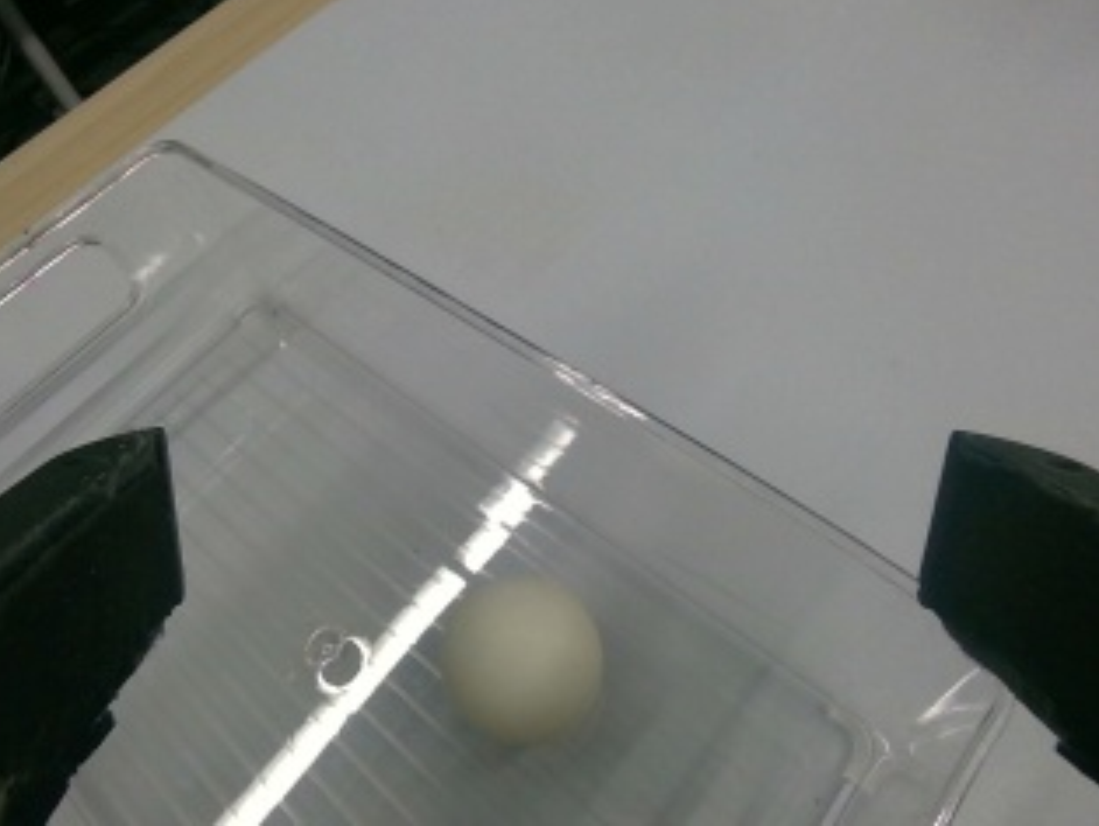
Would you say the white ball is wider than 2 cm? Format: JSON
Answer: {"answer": true}
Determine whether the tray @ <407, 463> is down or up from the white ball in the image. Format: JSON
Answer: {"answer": "up"}
